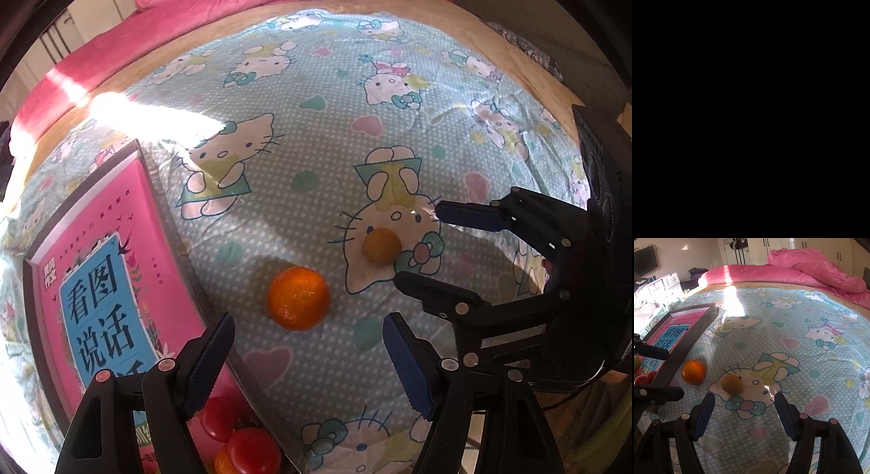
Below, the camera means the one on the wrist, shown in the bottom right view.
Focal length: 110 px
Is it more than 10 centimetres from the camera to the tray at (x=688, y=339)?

Yes.

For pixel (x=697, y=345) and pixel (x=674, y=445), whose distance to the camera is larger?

pixel (x=697, y=345)

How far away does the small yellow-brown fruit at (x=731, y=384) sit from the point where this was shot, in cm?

13.8

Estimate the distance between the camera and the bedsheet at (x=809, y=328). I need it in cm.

22.0

